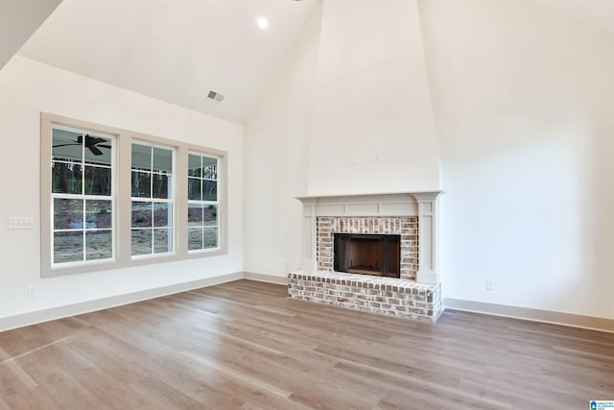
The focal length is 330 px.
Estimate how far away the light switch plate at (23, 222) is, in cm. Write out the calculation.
Edge pixels: (7, 223), (35, 223)
Physical span ≈ 29.9 cm
Apparent span = 35 - 7 = 28 px
Depth = focal length * physical span / apparent span = 330 * 29.9 / 28 = 352.4 cm
